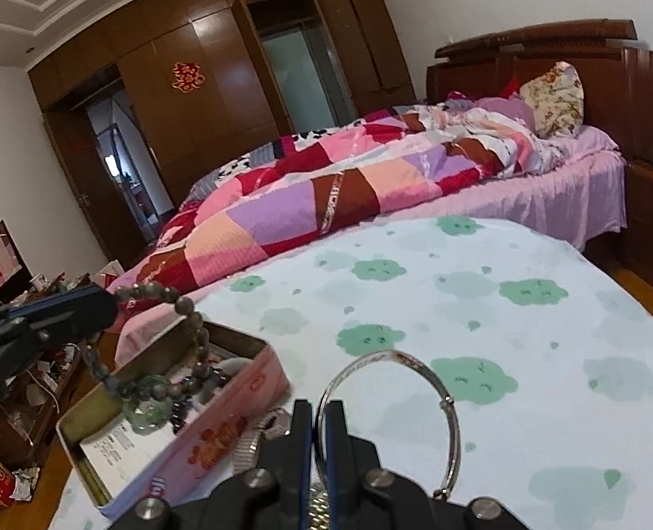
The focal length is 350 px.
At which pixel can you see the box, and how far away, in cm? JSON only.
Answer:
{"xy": [212, 423], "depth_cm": 22.9}

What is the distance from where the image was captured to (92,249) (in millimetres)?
2867

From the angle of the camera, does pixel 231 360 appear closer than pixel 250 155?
Yes

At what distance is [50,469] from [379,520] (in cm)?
178.5

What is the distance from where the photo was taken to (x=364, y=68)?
3021mm

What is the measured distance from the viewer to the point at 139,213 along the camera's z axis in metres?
4.001

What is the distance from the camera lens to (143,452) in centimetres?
25.0

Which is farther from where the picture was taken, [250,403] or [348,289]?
[348,289]

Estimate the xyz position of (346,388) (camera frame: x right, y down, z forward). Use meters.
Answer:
(0.017, 0.100, 0.271)

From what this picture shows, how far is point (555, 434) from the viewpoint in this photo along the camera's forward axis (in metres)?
0.168

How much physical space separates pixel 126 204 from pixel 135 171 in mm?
553

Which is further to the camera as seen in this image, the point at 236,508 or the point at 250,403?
the point at 250,403

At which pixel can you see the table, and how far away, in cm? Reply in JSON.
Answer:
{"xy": [523, 446], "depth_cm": 17.2}

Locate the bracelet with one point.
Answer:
(195, 344)

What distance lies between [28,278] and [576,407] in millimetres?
2616

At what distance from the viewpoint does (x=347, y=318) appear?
1.165ft

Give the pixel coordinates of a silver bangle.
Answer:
(432, 390)

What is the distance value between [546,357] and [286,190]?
2.928 ft

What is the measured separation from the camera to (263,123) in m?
3.128

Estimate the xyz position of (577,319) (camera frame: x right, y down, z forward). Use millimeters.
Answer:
(219, 37, 241)

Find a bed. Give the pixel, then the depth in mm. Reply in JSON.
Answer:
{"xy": [382, 180], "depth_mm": 1014}

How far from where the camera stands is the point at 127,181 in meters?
3.930
